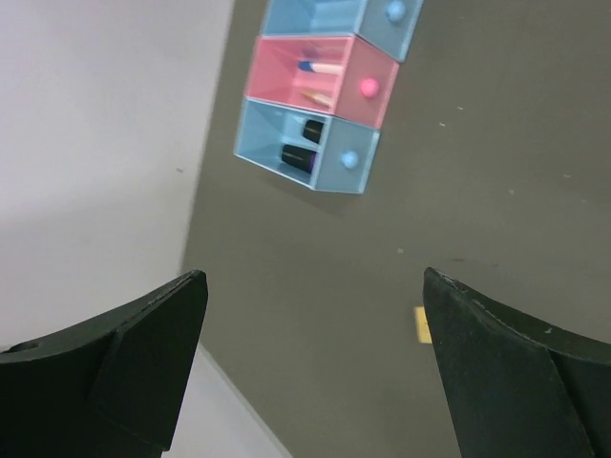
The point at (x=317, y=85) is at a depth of 477 mm.
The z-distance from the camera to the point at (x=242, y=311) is 598 mm.
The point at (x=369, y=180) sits 417 mm from the camera.
